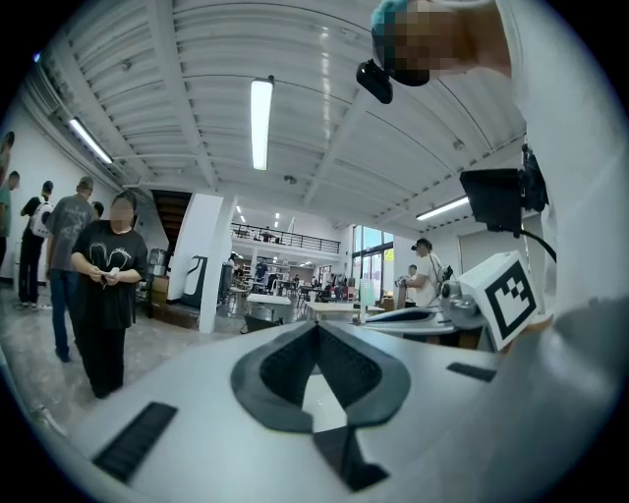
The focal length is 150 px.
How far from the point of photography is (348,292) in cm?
451.6

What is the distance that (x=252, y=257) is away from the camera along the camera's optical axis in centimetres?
416.9

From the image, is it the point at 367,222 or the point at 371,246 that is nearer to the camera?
the point at 367,222

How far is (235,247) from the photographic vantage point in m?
4.177

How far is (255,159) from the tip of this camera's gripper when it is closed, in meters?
2.014

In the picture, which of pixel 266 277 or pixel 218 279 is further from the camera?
pixel 266 277

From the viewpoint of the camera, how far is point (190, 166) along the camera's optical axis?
1.942 metres

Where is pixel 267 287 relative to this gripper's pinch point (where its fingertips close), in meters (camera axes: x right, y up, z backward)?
(-1.324, -0.960, -3.886)

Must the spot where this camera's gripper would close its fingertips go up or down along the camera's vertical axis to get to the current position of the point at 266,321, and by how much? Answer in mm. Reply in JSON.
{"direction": "down", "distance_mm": 717}

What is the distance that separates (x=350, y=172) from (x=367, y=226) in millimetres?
1565

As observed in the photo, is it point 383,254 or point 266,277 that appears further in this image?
point 383,254

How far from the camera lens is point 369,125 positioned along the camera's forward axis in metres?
1.270

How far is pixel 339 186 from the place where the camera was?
7.768ft

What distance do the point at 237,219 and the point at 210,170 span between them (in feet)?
7.528

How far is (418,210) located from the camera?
2731mm

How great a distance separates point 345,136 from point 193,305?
352.6 cm

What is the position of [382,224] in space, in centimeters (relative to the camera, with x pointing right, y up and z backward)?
(167.5, 66.4, -344.3)

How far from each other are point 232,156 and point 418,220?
4182 millimetres

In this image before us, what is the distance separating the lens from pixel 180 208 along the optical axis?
107.19 inches

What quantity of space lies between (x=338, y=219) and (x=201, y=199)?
115.31 inches

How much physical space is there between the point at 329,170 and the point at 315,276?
3.010m

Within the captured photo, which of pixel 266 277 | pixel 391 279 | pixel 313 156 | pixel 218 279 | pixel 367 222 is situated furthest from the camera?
pixel 391 279

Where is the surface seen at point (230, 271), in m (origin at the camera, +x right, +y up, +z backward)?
(-1.983, -0.479, -3.208)

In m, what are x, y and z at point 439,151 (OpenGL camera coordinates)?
(1.584, 1.266, -1.337)

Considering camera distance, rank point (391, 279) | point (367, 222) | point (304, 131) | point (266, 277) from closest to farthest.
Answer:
point (304, 131)
point (367, 222)
point (266, 277)
point (391, 279)

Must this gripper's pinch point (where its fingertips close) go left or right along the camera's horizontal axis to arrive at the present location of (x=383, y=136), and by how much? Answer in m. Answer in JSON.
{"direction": "right", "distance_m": 0.787}

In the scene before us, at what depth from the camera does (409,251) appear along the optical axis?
13.461ft
